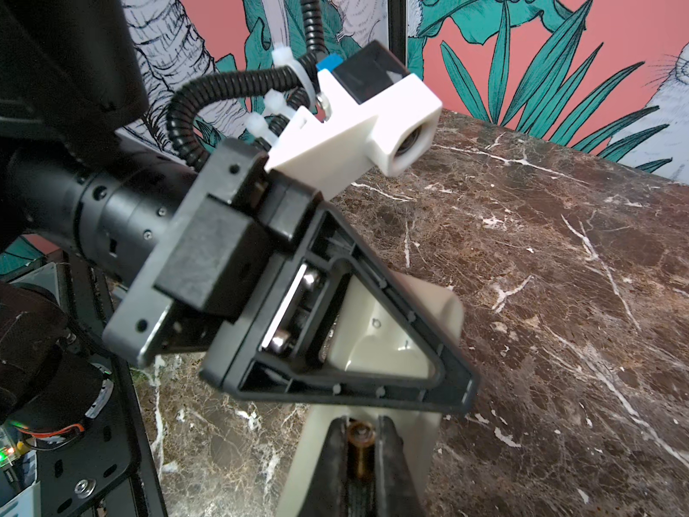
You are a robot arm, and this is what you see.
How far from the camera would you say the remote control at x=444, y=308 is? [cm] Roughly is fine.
11cm.

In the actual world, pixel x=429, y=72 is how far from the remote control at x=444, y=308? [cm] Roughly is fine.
73cm.

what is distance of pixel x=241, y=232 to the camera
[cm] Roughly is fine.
8cm.

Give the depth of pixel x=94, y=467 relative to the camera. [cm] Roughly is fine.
26cm.

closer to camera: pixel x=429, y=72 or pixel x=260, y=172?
Pixel x=260, y=172.

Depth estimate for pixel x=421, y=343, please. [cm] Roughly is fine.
10cm.

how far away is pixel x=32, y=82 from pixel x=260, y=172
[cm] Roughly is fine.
7cm.

